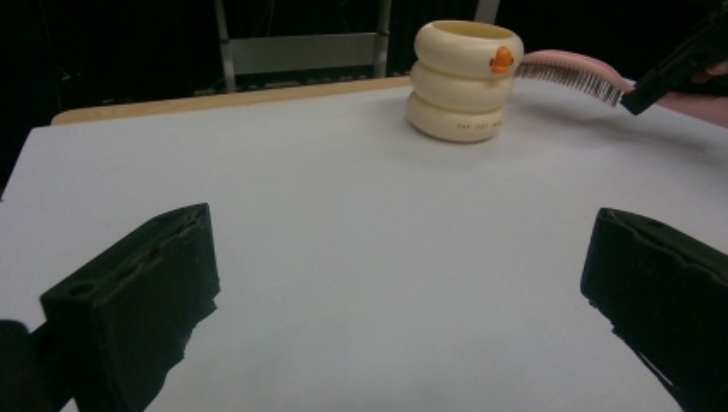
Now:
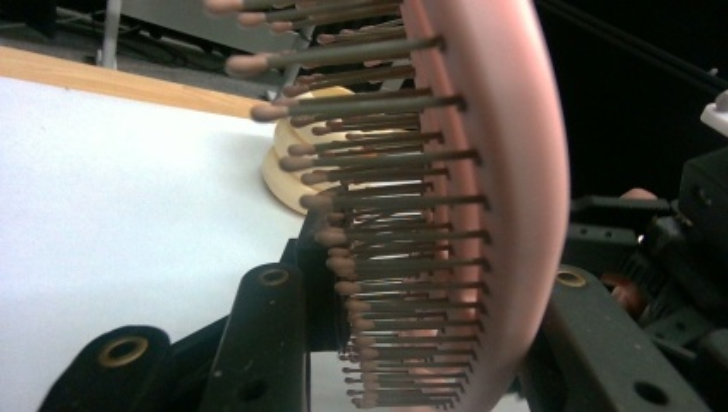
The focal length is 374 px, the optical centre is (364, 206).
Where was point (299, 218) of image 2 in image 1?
[456, 145]
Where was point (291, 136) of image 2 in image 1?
[428, 73]
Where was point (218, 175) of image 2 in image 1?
[375, 130]
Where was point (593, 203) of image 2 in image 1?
moved
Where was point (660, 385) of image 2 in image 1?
on the gripper
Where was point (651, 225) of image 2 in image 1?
moved
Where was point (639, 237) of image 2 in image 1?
out of view
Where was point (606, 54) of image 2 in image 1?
out of view
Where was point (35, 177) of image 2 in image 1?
[258, 157]
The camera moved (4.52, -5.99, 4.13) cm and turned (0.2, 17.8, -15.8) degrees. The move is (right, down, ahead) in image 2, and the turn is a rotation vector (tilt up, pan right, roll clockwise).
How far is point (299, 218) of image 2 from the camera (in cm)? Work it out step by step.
Match in image 1: (456, 145)
Lens distortion: small
Without the rotation = (456, 145) rotated by (-0.2, -17.8, 15.8) degrees = (352, 159)
Shift in y = 159 - 218 = -59 px
Pixels from centre = 159 - 206 = -47 px
Depth = (focal length * move down - pixels from centre * move ahead) / shift = (374 * (-5.99) - (-47) * 4.13) / (-59) = (-2240.26 - (-194.11)) / (-59) = -2046.15 / (-59) = 34.7 cm
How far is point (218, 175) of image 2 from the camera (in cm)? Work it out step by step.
Match in image 1: (375, 130)
Lens distortion: small
Without the rotation = (375, 130) rotated by (-0.2, -17.8, 15.8) degrees = (279, 119)
Shift in x = 279 - 218 = 61 px
Pixels from centre = 279 - 364 = -85 px
Depth = (focal length * move right - pixels from centre * move ahead) / shift = (374 * 4.52 - (-85) * 4.13) / 61 = (1690.48 - (-351.05)) / 61 = 2041.53 / 61 = 33.5 cm
